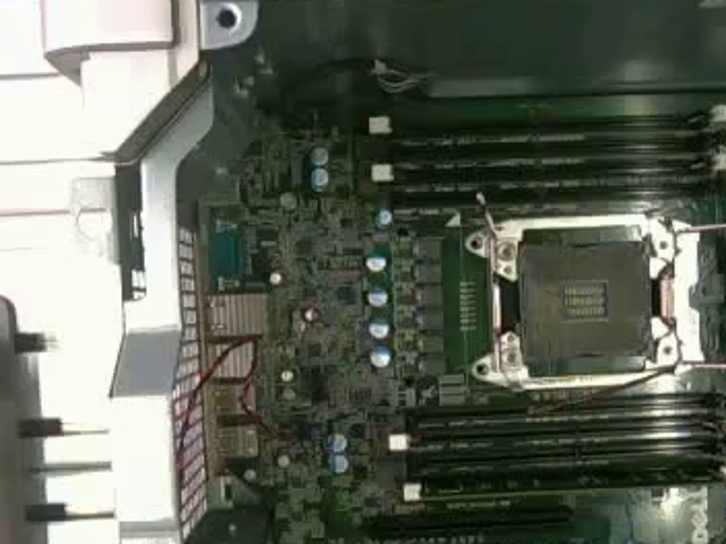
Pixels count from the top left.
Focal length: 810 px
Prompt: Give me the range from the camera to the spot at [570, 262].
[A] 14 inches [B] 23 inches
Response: A

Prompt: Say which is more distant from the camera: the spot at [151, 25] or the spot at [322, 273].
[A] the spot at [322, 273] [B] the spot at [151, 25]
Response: A

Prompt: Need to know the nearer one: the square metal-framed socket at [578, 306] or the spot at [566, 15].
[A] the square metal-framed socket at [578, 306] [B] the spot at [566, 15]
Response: B

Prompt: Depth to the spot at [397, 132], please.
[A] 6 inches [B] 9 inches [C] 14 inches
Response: C

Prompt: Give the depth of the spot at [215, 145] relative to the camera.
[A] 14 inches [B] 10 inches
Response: B

